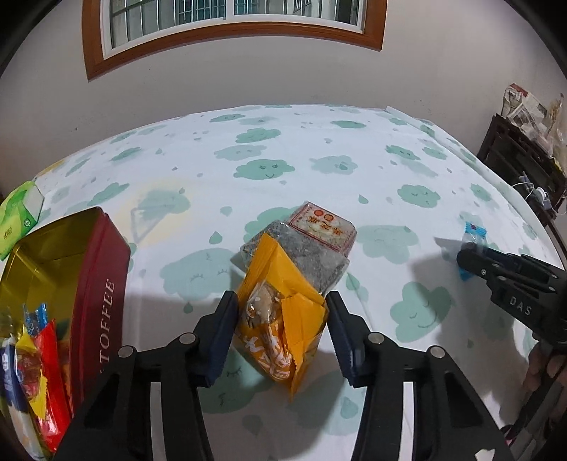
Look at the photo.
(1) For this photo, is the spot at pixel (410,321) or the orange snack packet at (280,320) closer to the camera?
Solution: Going with the orange snack packet at (280,320).
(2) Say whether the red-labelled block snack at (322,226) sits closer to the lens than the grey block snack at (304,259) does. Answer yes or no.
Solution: No
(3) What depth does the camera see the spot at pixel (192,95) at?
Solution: The depth is 81.7cm.
